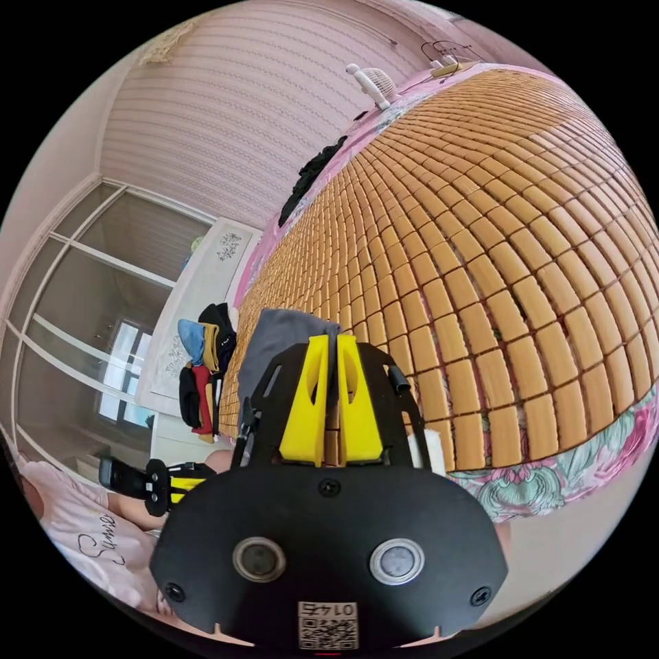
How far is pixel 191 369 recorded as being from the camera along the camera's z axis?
2.750 ft

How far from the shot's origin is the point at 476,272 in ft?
0.45

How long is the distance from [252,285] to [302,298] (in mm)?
830

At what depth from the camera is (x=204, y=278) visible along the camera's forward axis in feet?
4.68

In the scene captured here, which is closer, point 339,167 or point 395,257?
point 395,257

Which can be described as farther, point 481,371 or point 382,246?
point 382,246

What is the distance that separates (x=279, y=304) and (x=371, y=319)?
1.243 feet

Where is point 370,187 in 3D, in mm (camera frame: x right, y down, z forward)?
(89, -324, 345)

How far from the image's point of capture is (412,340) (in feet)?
0.57

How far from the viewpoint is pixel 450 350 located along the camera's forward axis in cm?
14.0

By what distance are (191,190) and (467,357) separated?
101.46 inches

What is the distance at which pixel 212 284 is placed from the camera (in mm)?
1453

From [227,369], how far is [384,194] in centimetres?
104.6

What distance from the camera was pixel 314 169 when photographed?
2.984 ft

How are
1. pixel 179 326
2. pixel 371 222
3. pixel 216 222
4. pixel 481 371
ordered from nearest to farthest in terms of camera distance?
pixel 481 371
pixel 371 222
pixel 179 326
pixel 216 222

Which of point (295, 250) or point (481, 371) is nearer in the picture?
point (481, 371)

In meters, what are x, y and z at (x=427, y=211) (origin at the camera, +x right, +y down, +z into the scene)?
(0.126, -0.159, 0.199)

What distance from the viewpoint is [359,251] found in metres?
0.29

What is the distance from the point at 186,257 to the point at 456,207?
2.21 m

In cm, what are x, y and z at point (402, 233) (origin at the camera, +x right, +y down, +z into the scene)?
(9.6, -13.3, 22.4)

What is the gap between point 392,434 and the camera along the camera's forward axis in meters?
0.06

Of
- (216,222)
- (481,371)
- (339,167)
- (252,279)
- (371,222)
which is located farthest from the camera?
(216,222)

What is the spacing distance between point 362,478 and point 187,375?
1.07 m
